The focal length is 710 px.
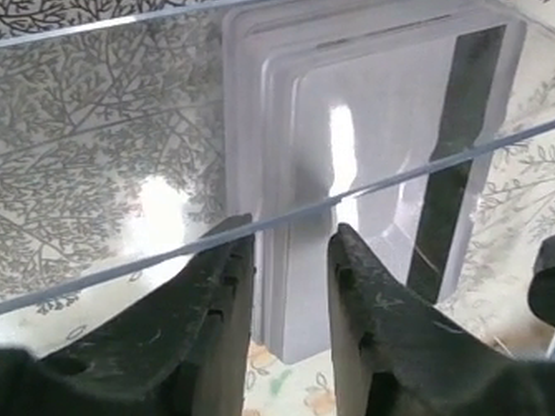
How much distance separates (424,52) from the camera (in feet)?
0.454

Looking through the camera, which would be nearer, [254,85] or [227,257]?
[227,257]

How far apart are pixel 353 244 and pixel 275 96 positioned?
0.032 metres

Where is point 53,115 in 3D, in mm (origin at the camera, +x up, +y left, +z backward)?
(19, 44, -142)

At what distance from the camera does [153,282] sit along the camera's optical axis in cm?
18.5

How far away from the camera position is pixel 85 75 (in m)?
0.139

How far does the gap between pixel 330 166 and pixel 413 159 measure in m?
0.018

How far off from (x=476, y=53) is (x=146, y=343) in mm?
94

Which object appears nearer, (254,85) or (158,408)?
(158,408)

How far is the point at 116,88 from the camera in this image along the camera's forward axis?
0.144 meters

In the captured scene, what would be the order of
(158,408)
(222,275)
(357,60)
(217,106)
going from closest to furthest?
(158,408)
(222,275)
(357,60)
(217,106)

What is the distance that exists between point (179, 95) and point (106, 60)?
0.062ft

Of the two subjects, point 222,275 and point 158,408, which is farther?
point 222,275

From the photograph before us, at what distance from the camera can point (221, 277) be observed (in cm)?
10.9

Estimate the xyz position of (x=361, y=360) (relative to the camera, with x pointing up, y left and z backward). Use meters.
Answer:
(-0.017, -0.010, -0.082)

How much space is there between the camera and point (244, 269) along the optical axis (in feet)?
0.394

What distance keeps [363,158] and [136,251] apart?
64mm

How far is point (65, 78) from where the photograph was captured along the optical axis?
0.138 meters

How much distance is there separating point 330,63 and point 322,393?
0.540ft

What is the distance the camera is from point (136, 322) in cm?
9.2

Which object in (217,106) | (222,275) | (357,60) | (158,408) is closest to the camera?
(158,408)

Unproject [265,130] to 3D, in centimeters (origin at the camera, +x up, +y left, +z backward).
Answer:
(1.6, 0.2, -14.2)

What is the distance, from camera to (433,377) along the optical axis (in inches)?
2.82
